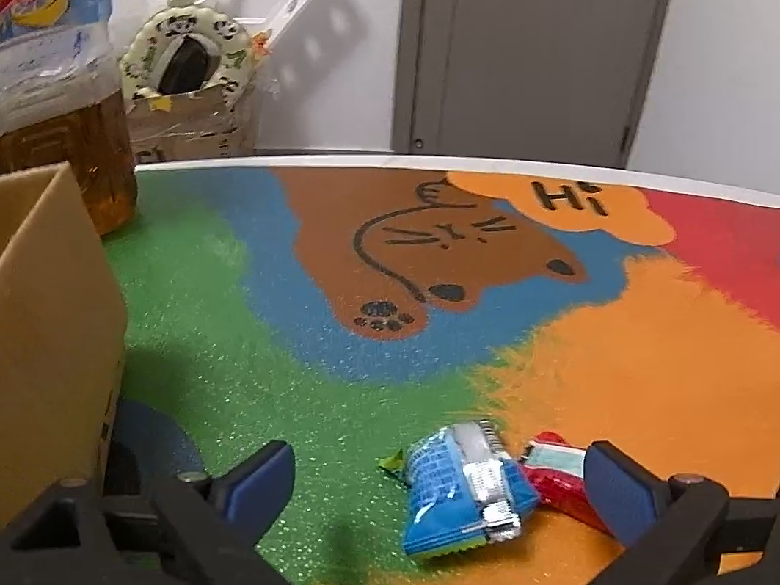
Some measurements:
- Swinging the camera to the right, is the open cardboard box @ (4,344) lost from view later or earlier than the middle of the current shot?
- earlier
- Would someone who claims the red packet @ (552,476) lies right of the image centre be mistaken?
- no
